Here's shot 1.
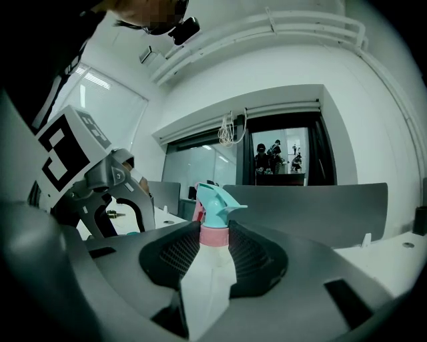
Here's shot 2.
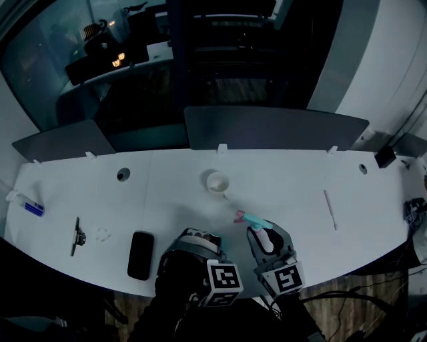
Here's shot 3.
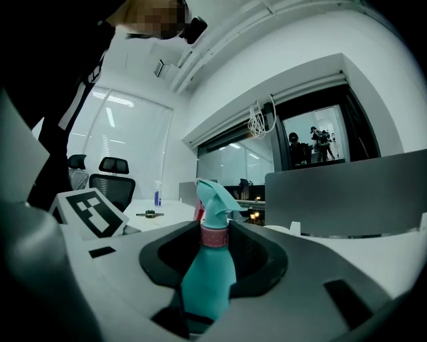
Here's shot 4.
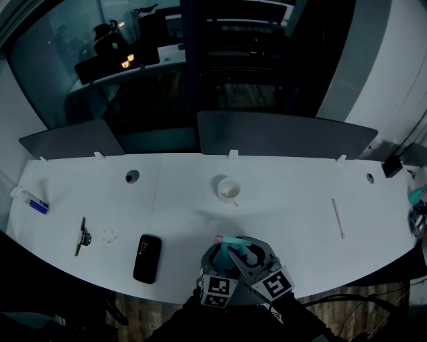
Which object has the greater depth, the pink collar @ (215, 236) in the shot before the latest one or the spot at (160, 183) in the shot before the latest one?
spot at (160, 183) in the shot before the latest one
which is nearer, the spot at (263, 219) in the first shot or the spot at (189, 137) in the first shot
spot at (263, 219) in the first shot
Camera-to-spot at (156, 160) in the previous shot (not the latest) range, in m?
1.41
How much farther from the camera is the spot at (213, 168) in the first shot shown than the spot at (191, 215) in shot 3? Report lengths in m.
0.66
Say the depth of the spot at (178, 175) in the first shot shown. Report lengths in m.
1.58
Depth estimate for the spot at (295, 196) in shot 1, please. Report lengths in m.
0.31
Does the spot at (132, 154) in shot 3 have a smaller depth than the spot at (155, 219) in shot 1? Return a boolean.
false
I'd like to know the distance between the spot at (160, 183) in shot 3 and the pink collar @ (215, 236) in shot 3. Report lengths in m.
0.93
